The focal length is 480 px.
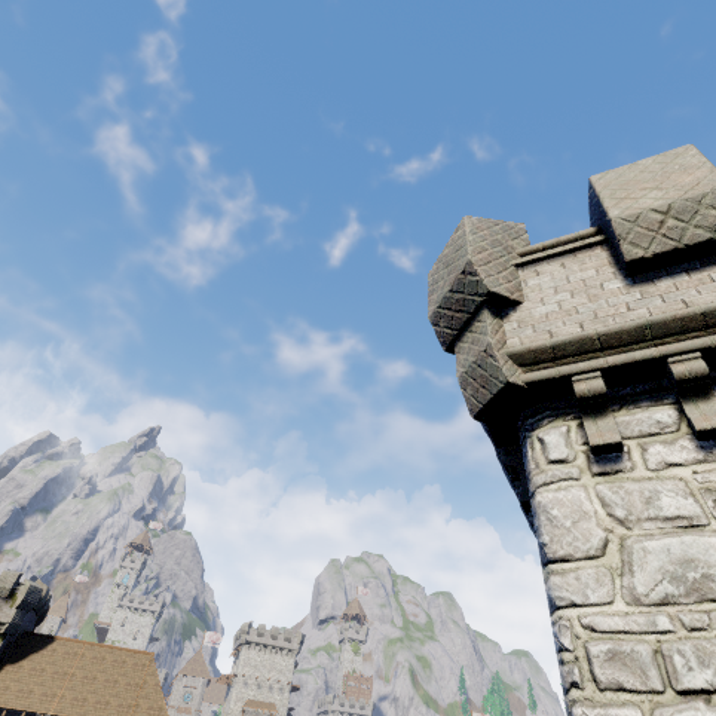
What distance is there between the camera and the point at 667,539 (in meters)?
4.50

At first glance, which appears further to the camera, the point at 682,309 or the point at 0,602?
the point at 0,602

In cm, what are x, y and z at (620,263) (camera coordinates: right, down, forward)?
(347, -127, 618)

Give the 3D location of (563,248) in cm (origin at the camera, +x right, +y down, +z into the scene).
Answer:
(297, -160, 673)

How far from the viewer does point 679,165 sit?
6.17 meters

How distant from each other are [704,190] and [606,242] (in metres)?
1.24

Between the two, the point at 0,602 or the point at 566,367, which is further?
the point at 0,602

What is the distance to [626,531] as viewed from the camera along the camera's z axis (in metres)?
4.69

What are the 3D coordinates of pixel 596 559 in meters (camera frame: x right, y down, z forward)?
(2.29, 1.91, 4.65)

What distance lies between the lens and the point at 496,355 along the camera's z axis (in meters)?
5.97

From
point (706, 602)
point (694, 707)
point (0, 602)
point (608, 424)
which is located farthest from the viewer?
point (0, 602)

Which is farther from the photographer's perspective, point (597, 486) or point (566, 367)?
point (566, 367)

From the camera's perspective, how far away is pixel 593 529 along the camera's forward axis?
4824mm

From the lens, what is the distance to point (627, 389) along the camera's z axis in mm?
5590

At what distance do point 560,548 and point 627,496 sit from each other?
33.8 inches

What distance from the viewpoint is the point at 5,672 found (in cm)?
4129

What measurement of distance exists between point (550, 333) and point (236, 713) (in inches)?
3933

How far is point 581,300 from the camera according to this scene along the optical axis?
610cm

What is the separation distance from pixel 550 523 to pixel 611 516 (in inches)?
23.6

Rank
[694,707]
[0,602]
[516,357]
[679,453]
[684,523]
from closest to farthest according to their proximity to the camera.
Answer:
1. [694,707]
2. [684,523]
3. [679,453]
4. [516,357]
5. [0,602]

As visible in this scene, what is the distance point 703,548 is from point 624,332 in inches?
91.8

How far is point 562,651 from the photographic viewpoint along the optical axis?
451 cm

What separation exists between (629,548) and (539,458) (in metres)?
1.28
